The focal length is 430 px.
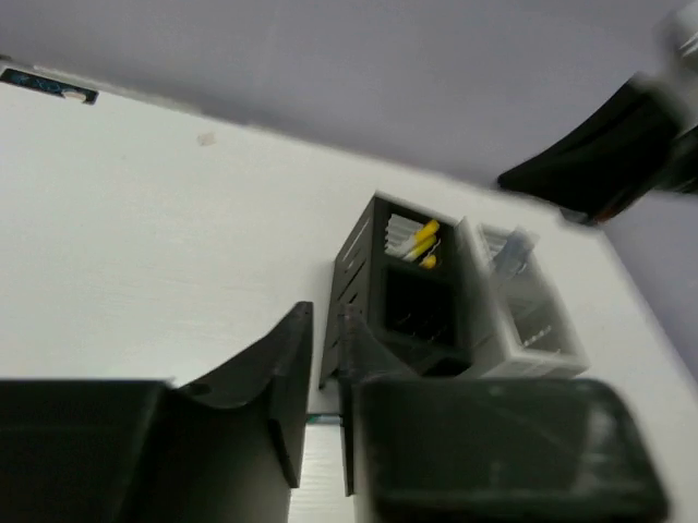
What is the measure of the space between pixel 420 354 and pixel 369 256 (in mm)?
110

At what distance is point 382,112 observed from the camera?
72.1 centimetres

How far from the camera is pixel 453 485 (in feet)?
0.098

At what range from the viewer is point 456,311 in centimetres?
44.7

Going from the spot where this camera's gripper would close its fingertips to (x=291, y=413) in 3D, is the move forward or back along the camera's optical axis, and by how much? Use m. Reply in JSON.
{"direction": "back", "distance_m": 0.059}

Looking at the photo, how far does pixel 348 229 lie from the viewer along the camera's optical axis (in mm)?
633

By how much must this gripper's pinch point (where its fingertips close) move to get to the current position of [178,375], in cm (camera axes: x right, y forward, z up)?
(-15.3, 26.5, -9.0)

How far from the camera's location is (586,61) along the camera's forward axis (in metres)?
0.675

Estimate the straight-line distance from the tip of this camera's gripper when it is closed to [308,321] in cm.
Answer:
2.3

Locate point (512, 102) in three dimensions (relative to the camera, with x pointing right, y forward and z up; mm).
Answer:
(292, 725, 278)

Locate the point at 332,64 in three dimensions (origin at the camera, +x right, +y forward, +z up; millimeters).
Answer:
(-13, 649, 306)

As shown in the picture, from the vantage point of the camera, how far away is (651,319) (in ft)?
2.672

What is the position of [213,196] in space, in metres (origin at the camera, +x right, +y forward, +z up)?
(-0.169, 0.568, 0.092)

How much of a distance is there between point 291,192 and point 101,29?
33.9 cm

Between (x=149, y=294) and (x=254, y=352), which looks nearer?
(x=254, y=352)

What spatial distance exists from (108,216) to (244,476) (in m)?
0.506

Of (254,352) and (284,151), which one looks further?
(284,151)

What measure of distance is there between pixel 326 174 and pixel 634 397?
59.4cm

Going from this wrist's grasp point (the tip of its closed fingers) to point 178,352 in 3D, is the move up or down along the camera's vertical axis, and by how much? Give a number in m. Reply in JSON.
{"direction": "down", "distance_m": 0.070}

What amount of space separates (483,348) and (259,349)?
394 mm

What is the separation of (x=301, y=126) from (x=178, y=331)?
435 mm

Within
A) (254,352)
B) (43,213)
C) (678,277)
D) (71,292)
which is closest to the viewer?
(254,352)

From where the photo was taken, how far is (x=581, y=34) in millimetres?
641

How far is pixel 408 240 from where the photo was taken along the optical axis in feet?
1.666

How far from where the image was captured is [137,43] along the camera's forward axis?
0.600 m

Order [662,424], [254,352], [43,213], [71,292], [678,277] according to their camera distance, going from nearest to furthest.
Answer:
[254,352] < [71,292] < [43,213] < [662,424] < [678,277]

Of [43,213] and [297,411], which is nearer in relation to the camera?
[297,411]
